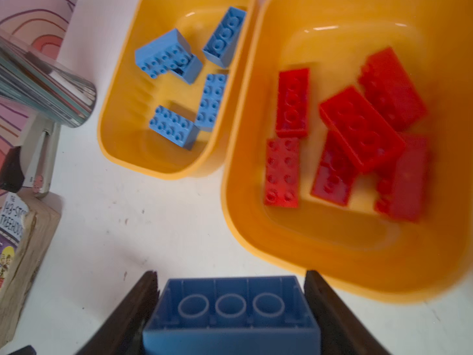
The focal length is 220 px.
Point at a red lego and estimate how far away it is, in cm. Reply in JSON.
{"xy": [372, 144], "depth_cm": 16.4}
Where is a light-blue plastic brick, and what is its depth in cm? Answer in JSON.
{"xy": [168, 123], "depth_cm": 27.9}
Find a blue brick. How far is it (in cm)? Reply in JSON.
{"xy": [218, 50], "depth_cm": 27.0}
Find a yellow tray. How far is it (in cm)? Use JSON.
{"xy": [341, 10], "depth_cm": 22.4}
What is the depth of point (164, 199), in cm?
28.5
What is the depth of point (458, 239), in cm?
12.9
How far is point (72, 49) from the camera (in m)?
0.442
